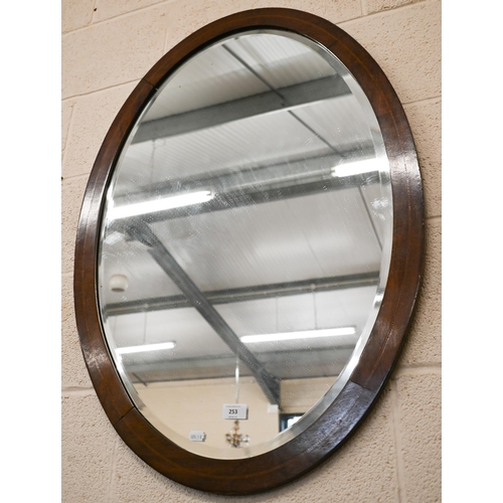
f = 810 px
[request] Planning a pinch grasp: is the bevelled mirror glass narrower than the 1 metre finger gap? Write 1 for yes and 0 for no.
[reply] 1
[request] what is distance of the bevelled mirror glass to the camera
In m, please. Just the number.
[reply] 1.33
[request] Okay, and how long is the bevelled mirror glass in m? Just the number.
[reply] 0.79
